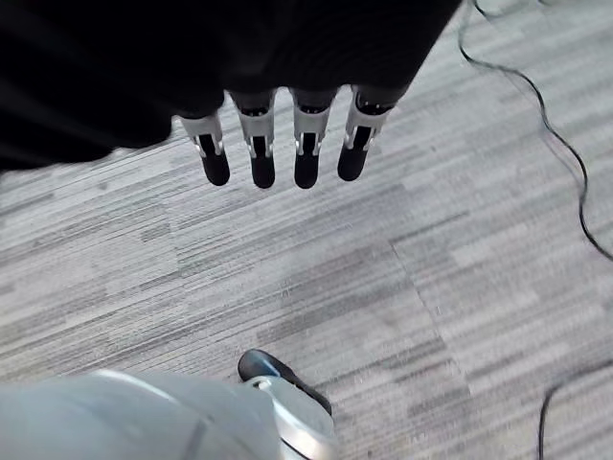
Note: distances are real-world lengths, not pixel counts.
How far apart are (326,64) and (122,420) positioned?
0.18 meters

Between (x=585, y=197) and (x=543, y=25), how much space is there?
1.600ft

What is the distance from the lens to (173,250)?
62.2 cm

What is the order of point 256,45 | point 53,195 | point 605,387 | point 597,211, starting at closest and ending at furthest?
point 256,45, point 605,387, point 597,211, point 53,195

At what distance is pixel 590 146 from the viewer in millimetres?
627

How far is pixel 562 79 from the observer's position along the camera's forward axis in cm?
68.7

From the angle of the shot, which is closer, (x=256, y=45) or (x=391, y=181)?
(x=256, y=45)

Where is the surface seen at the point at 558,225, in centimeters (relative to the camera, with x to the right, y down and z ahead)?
(49.8, -4.1, 57.7)

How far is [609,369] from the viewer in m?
0.49

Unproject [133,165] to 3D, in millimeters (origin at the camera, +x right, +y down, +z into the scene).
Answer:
(-391, -193, 708)

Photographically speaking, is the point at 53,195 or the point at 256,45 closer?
the point at 256,45

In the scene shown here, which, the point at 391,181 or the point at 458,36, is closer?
the point at 391,181

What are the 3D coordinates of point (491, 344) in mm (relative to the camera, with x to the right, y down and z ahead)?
(330, 167, 517)

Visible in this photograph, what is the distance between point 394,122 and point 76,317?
78.5cm

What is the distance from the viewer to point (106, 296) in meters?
0.60

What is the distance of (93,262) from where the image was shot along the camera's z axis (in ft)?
2.06

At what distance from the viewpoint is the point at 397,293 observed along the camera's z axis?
21.95 inches

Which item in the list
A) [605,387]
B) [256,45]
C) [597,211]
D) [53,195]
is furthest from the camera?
[53,195]

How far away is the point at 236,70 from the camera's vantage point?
0.07 meters

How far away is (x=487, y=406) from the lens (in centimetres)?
48.8

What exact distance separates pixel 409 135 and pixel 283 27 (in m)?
0.69

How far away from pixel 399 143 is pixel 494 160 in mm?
197
